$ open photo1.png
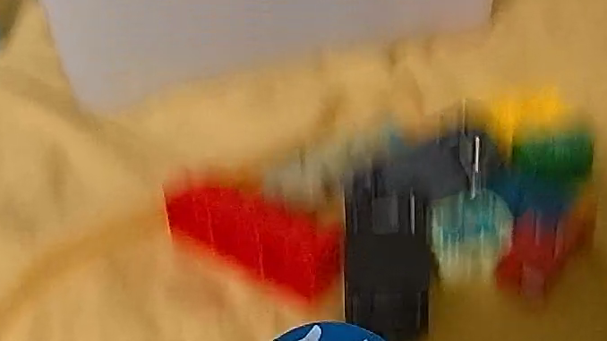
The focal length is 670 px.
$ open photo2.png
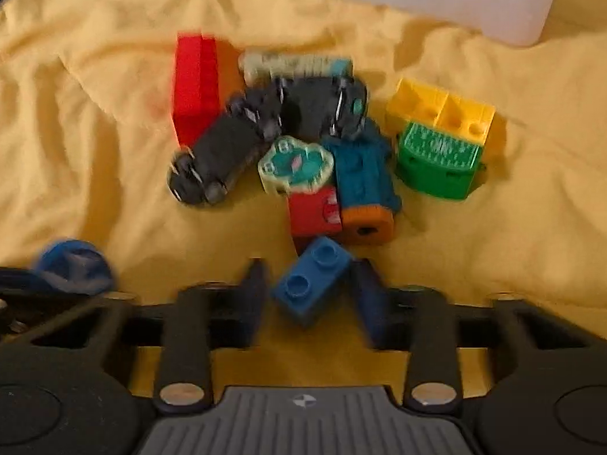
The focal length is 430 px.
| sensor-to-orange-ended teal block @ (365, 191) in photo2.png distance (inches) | 7 |
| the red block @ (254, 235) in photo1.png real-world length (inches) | 3 |
